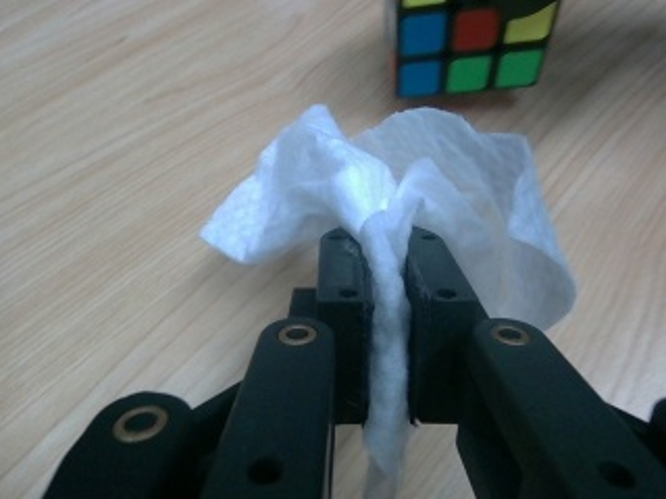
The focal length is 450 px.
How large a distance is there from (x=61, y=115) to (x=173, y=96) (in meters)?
0.052

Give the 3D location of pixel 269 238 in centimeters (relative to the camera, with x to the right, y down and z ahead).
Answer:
(-1.5, -0.3, 10.9)

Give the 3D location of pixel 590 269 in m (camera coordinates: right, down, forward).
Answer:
(0.085, 0.007, 0.147)

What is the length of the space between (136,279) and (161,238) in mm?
18

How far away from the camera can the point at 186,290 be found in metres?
0.150

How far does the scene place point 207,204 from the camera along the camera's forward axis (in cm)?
17.0

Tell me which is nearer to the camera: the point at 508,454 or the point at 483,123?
the point at 508,454

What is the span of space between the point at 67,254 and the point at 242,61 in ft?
0.411

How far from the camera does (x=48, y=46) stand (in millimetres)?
240

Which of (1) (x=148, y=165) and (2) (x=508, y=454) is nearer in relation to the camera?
(2) (x=508, y=454)

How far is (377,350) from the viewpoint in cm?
8.1

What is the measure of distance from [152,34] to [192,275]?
0.162m

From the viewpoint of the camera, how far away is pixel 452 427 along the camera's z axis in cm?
12.1

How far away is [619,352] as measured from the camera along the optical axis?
0.131 m

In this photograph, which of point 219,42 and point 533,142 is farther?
point 219,42

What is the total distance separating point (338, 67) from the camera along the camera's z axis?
0.217 m

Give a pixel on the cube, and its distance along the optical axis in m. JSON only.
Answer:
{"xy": [473, 42], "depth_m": 0.158}

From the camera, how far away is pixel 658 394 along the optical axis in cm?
12.4

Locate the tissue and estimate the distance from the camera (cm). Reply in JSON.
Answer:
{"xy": [394, 208], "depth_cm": 9.1}
